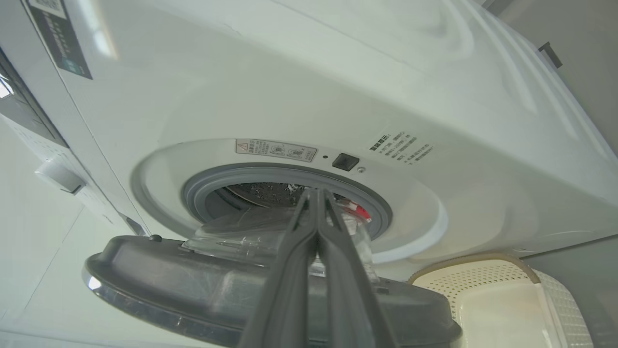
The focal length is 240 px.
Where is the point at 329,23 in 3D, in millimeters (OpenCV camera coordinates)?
(12, -82, 130)

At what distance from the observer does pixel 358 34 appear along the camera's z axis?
0.14m

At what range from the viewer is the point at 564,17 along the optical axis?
0.47 meters

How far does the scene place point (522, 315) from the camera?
0.35 m

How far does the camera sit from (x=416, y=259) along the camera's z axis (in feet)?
1.22

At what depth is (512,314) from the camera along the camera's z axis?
0.37 m

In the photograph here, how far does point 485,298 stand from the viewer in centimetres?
38.9

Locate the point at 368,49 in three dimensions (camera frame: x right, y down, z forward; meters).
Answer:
(0.035, -0.071, 0.135)

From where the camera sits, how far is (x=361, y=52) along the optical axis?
0.434ft

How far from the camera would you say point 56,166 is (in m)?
0.27

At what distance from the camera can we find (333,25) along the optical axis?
0.428 feet
